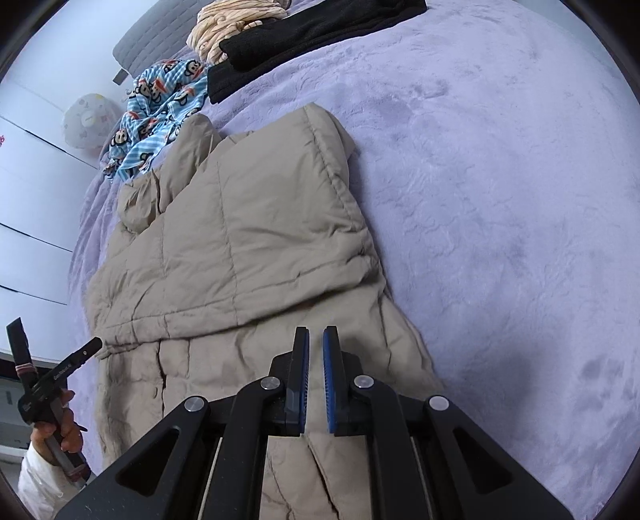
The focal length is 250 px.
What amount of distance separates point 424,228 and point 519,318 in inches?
3.67

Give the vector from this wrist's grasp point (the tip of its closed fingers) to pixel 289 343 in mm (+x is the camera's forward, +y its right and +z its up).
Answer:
(27, -17, -8)

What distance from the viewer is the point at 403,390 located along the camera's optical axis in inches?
5.00

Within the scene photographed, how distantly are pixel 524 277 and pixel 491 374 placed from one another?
0.067 meters

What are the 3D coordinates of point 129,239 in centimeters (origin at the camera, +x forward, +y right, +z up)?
(32.3, -30.4, 5.7)

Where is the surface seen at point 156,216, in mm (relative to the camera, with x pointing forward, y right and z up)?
(294, -223, 82)

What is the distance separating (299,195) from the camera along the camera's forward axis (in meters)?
0.164

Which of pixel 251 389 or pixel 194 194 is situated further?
pixel 194 194

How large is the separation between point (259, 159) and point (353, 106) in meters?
0.130

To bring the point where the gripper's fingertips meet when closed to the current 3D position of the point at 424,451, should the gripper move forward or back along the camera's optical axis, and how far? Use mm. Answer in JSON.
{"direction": "back", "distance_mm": 74}

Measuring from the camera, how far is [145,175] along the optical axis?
328 mm

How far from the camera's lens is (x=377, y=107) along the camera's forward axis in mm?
207

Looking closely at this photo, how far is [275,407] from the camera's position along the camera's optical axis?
0.070 m

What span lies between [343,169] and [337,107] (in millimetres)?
131

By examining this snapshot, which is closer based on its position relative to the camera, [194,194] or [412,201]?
[412,201]

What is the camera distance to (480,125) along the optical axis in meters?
0.152

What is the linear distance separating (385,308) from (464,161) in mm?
134

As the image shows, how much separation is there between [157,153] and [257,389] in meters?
0.556

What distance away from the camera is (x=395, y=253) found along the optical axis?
16.7 centimetres

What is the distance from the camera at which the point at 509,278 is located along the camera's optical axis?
12.4cm

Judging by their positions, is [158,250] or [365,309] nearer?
[365,309]

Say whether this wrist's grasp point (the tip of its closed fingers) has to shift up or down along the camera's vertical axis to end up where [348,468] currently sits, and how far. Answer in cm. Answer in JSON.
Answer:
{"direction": "down", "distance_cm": 9.0}

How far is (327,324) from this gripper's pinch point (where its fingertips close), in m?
0.020

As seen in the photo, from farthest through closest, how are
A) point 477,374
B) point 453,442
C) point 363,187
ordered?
point 363,187, point 477,374, point 453,442

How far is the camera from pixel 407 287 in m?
0.158

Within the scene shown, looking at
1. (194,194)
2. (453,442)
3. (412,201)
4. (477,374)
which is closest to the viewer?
(453,442)

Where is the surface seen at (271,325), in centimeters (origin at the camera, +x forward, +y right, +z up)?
(16.6, -2.9, -3.6)
